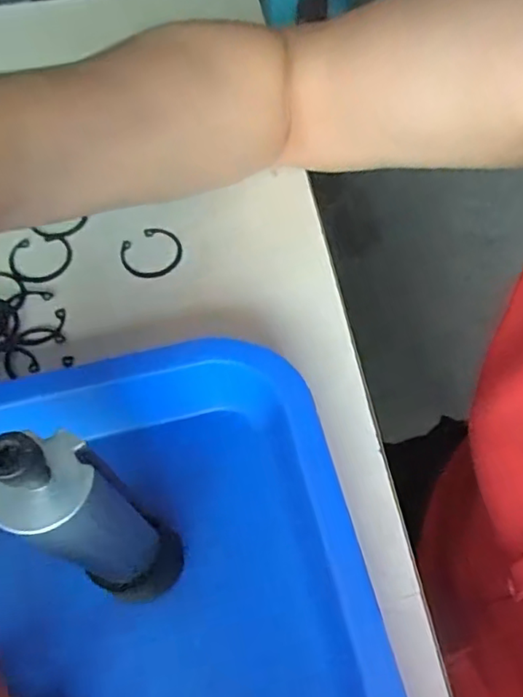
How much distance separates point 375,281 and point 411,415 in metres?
0.253

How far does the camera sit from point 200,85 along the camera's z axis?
29.7 centimetres

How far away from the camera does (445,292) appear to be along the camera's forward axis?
103.6 centimetres

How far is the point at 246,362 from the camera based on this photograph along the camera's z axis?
28.6 centimetres

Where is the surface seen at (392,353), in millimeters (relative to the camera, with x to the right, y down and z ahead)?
(241, 14, 1055)

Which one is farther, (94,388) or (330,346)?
(330,346)

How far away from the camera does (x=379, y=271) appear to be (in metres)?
1.009

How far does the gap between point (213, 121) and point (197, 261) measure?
8.8 cm

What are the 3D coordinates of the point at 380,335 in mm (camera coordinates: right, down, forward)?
(216, -19, 1047)

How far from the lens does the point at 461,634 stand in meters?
0.315

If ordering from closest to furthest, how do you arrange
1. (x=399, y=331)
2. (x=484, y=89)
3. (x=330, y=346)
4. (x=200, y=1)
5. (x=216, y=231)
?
1. (x=484, y=89)
2. (x=330, y=346)
3. (x=216, y=231)
4. (x=200, y=1)
5. (x=399, y=331)

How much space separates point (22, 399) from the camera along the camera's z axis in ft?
0.919

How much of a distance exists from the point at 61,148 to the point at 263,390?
0.435 ft

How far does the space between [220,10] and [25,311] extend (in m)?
0.323

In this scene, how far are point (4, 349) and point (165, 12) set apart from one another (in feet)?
1.065

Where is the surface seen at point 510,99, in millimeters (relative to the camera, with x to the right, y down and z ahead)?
(103, -100, 247)

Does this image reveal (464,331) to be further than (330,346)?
Yes

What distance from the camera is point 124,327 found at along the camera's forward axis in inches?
13.42

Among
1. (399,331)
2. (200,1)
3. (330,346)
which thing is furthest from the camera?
(399,331)

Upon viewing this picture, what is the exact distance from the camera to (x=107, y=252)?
1.196ft

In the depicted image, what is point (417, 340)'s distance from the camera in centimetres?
105.4

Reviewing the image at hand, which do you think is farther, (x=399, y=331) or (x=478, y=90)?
(x=399, y=331)

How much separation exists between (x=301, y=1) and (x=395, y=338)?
2.094ft
